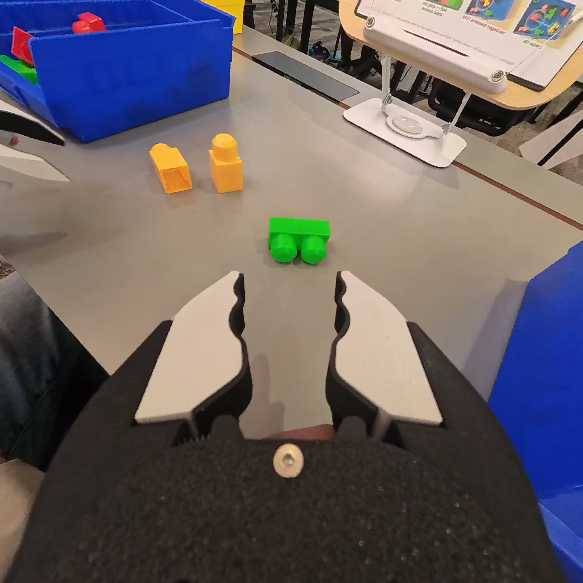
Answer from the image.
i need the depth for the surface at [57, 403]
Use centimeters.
36.5

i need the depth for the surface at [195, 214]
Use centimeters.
28.4

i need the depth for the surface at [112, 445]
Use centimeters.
5.5

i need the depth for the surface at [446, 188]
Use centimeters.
40.0

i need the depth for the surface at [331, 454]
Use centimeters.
5.0

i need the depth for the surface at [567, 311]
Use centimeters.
20.0

